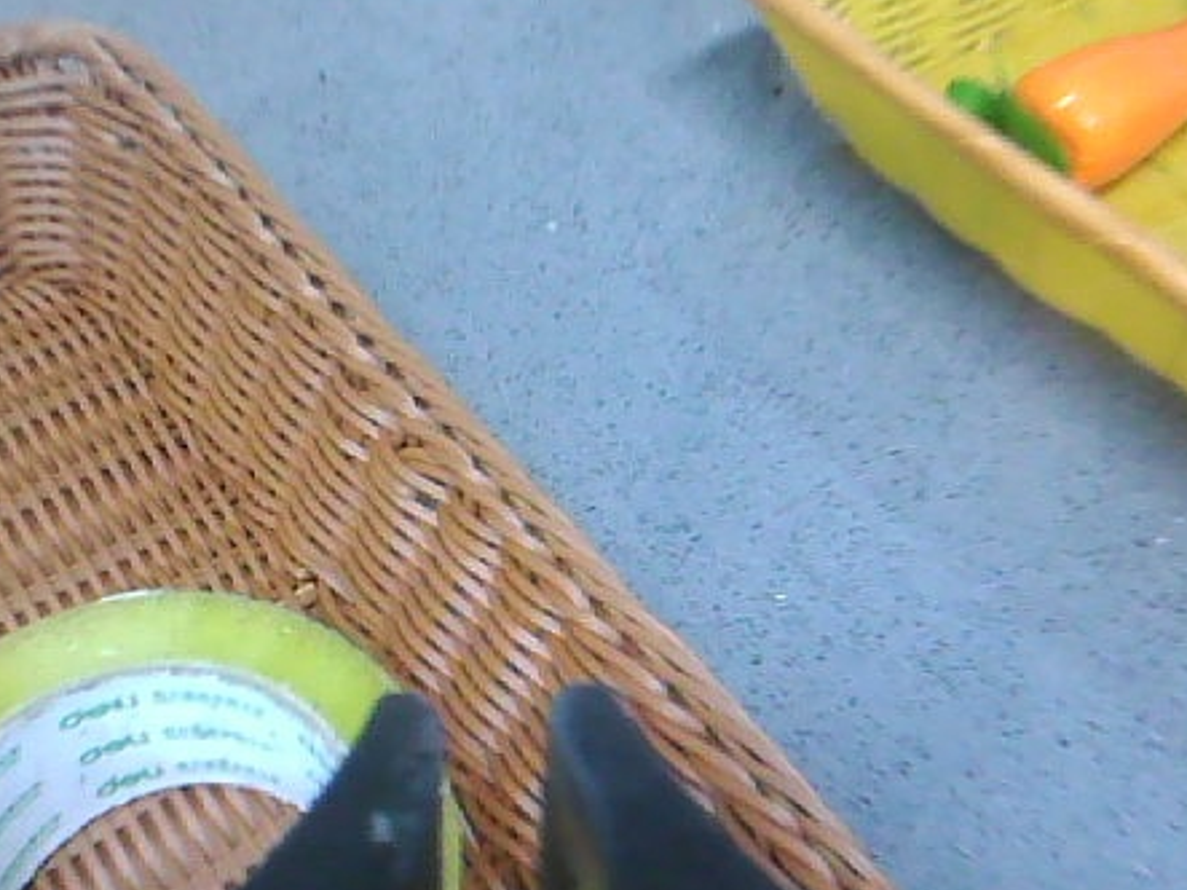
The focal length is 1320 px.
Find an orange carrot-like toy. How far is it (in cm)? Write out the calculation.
Location: (1097, 108)
Opposite edges: (1130, 35), (1162, 143)
Size in the image = √((1162 - 1130)² + (143 - 35)²) = 113 px
Real size ≈ 3.5 cm
Distance from the camera = focal length · real size / size in the image = 1320 · 3.5 / 113 = 40.9 cm
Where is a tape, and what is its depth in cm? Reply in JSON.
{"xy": [127, 698], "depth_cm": 25.1}
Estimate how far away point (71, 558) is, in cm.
32.1
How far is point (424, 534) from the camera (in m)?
0.285
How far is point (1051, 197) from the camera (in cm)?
32.3
